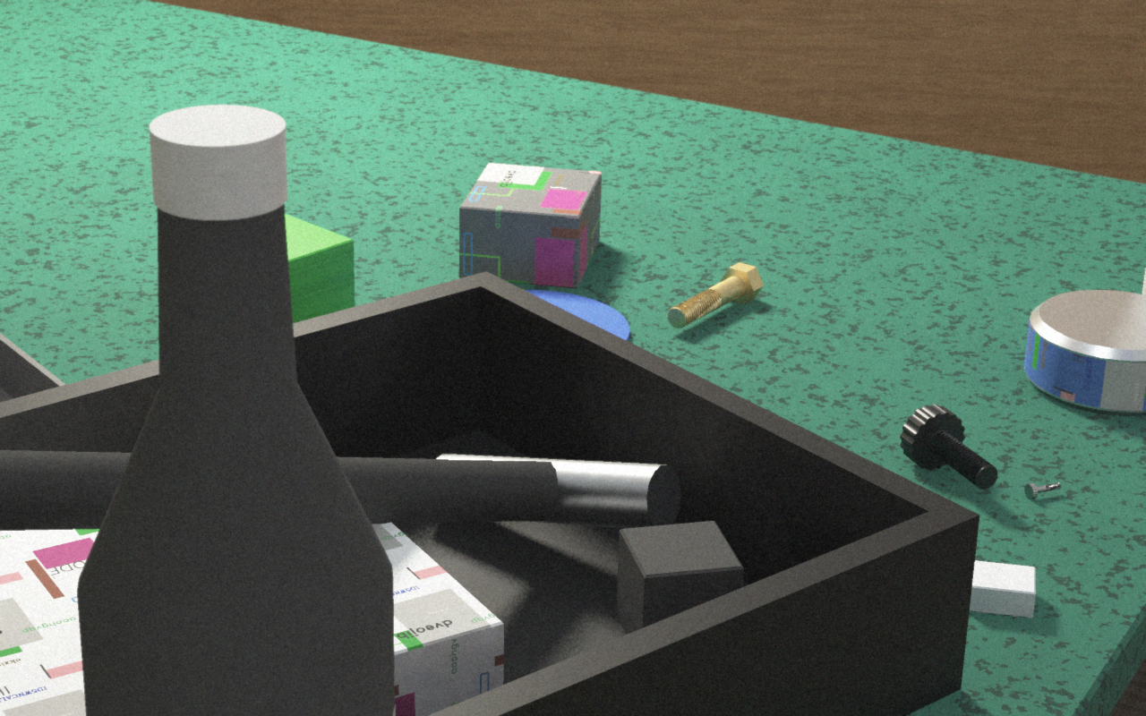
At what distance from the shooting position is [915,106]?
347.3cm

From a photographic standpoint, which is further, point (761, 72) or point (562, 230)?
point (761, 72)

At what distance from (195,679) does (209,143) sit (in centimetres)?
12.3

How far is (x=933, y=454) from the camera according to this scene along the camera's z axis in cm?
102.3

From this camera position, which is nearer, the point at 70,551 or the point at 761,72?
the point at 70,551

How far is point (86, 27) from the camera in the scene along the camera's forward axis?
1.67m

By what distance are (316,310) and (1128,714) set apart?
51.94 inches

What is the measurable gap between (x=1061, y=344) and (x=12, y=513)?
57.7cm

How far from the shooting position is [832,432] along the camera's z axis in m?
1.06

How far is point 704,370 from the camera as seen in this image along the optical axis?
1.12 m

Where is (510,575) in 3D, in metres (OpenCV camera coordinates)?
(-0.026, 0.089, 0.922)

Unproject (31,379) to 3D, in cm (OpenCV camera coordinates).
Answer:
(-25.1, 1.0, 104.2)

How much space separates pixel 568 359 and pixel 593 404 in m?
0.02

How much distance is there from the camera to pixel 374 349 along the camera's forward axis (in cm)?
99.1

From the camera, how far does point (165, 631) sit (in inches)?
20.15

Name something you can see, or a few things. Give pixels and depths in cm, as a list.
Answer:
- cube [672,571]: 84.8 cm
- bolt [1034,490]: 99.8 cm

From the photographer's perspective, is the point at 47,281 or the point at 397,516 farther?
the point at 47,281

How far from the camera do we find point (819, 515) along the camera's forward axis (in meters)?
0.88
